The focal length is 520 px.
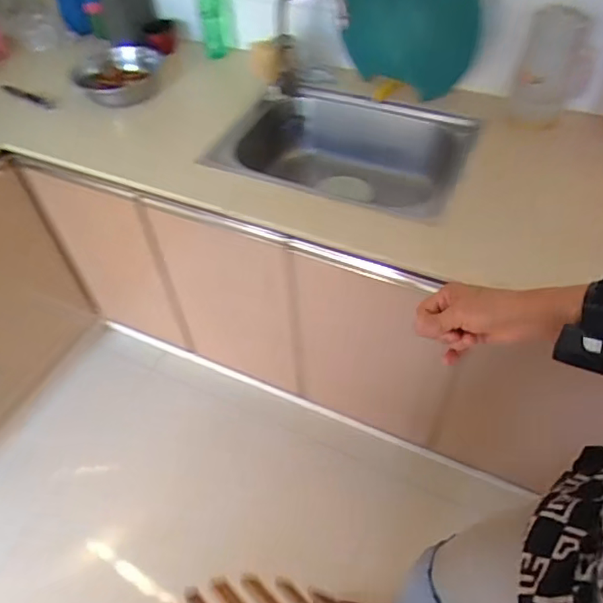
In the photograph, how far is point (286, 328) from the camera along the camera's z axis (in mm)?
1424

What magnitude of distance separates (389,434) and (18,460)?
1.213 meters

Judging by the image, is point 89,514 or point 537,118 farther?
point 89,514

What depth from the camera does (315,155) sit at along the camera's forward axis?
1434mm

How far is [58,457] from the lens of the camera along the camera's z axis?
1796 mm

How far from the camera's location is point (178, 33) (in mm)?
1577

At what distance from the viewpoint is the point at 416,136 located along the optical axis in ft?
4.355

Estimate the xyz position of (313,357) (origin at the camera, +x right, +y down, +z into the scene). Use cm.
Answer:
(3.3, 15.9, 147.5)

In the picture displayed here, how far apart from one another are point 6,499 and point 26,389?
34.8 cm

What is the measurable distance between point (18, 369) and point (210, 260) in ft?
2.821

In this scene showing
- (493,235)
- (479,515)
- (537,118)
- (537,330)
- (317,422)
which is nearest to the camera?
(537,330)

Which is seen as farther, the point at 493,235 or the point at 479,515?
the point at 479,515

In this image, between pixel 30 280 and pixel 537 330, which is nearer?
pixel 537 330

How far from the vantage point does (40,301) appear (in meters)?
1.737

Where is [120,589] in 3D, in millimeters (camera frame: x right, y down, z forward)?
(-465, 737, 1332)

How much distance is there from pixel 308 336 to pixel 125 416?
0.867 m

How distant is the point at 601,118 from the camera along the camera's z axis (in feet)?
3.677

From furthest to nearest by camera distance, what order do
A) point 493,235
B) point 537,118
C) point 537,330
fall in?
point 493,235 → point 537,118 → point 537,330

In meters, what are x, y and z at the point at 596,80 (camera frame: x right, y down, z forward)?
(0.609, -0.457, 1.074)

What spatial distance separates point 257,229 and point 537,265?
672mm

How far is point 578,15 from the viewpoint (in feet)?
3.362

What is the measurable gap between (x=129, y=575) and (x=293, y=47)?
142.5cm

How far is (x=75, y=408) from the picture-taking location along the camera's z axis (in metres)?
1.834
